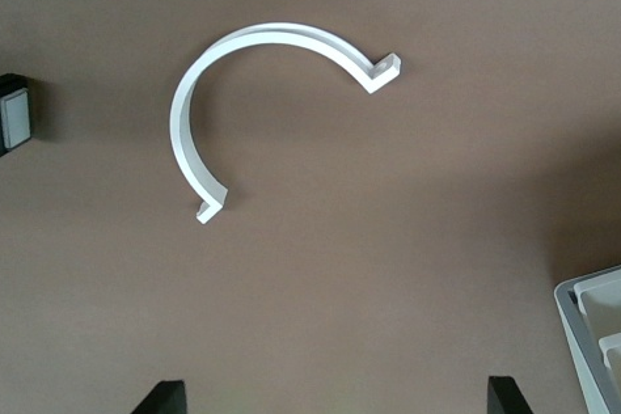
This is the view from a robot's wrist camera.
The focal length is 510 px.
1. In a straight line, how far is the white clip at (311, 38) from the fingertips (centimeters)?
23.3 cm
